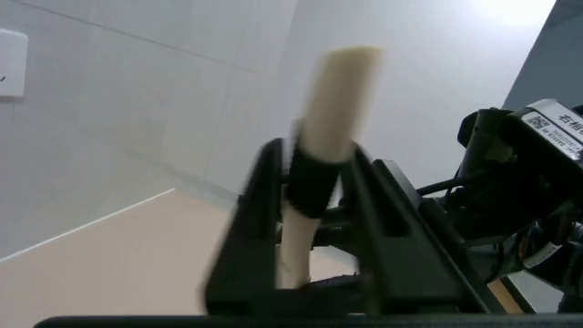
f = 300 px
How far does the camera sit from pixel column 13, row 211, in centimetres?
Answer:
42.1 centimetres, roughly.
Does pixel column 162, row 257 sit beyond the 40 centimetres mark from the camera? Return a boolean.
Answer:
true
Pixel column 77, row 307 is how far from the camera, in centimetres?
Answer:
Roughly 38.8 centimetres from the viewpoint.
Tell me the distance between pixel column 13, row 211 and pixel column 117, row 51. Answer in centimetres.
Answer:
Roughly 29.1 centimetres.
